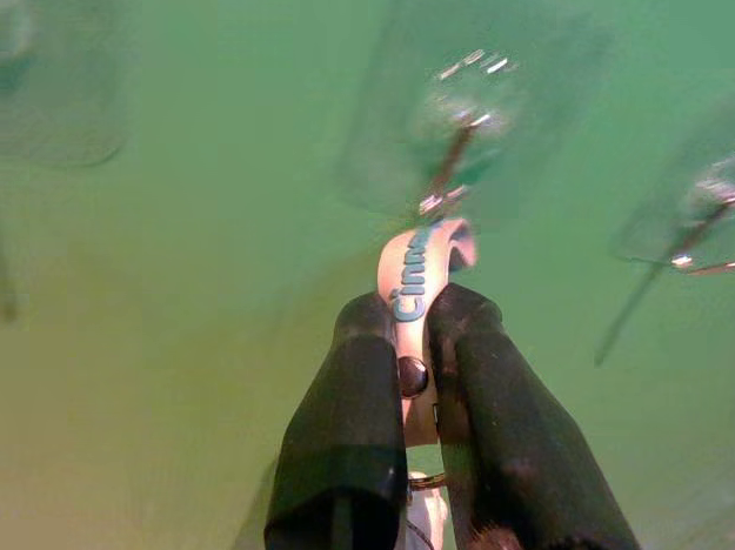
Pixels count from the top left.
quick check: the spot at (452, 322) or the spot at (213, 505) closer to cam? spot at (452, 322)
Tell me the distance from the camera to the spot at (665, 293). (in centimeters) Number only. 14.6
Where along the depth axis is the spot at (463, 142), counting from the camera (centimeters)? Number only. 10.1
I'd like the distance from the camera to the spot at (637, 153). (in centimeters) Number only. 11.1
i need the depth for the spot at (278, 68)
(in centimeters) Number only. 8.7
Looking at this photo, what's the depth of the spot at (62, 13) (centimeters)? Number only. 7.6
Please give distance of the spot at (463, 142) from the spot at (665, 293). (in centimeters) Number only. 9.1
